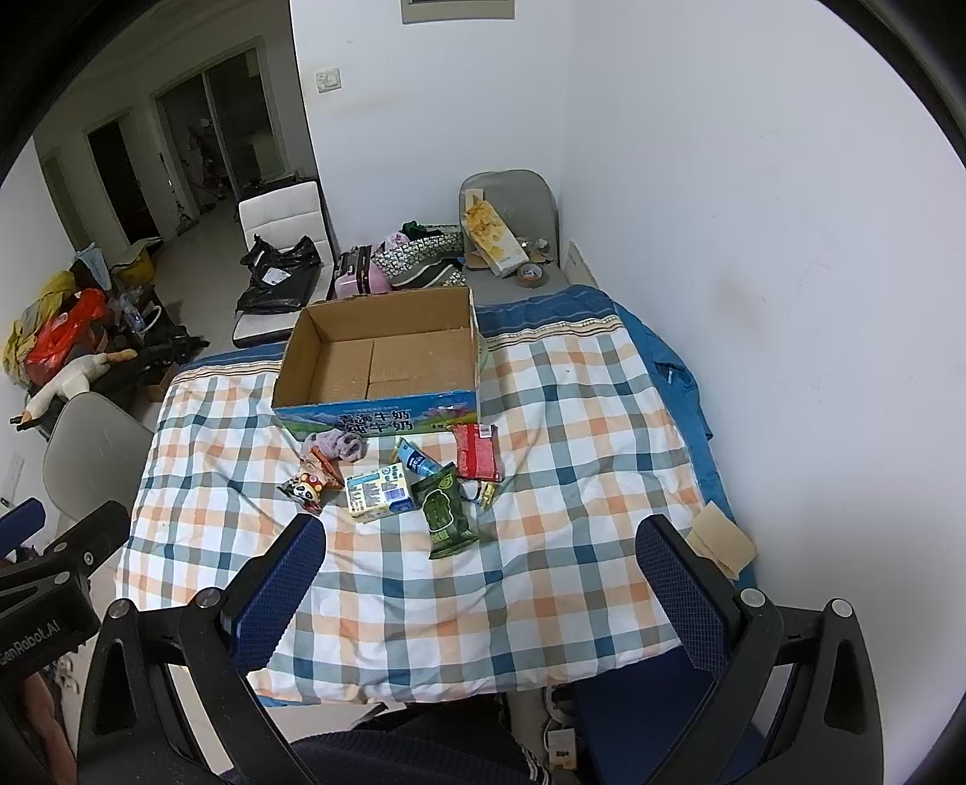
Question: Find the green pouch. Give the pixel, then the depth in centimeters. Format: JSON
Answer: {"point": [447, 511], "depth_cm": 48.6}

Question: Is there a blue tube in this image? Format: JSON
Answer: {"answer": true}

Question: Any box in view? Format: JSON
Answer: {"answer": true}

